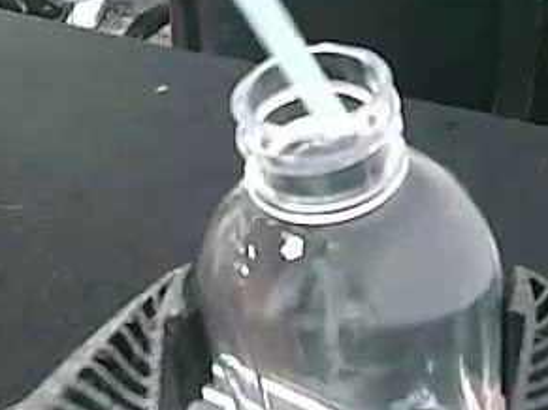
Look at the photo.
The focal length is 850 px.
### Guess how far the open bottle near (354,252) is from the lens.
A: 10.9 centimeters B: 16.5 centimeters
A

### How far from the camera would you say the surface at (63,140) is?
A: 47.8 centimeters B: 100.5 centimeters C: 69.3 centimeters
A

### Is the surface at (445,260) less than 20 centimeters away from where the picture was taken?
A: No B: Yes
B

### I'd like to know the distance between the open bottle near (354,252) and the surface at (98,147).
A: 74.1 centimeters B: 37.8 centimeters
B

